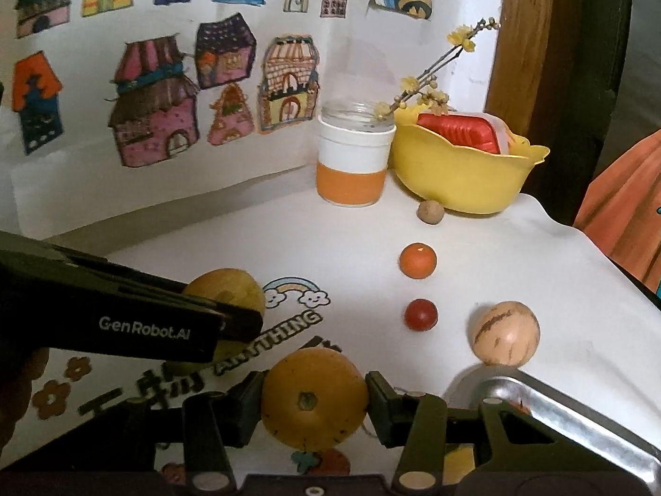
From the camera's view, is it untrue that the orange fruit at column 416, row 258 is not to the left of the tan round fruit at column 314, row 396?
no

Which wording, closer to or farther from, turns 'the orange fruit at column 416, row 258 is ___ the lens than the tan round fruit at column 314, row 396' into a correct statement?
farther from

